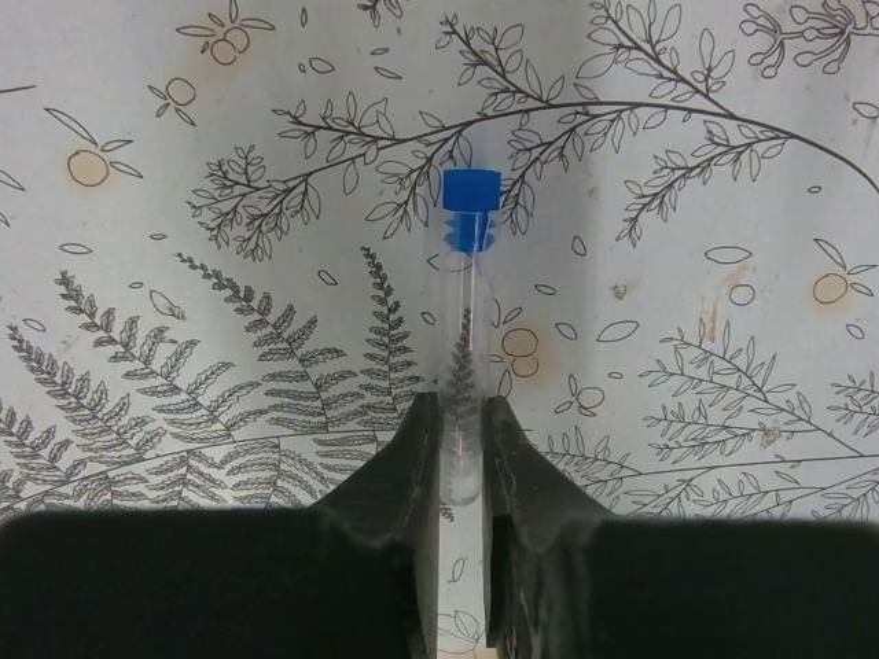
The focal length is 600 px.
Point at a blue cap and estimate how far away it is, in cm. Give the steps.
Pixel: (471, 186)
Endpoints: (444, 190), (499, 190)
Span in the image = 499 - 444 = 55 px
True span ≈ 1.2 cm
Distance from the camera = focal length · true span / span in the image = 600 · 1.2 / 55 = 13.1 cm
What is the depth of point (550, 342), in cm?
14.9
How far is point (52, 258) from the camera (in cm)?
13.7
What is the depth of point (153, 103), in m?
0.13
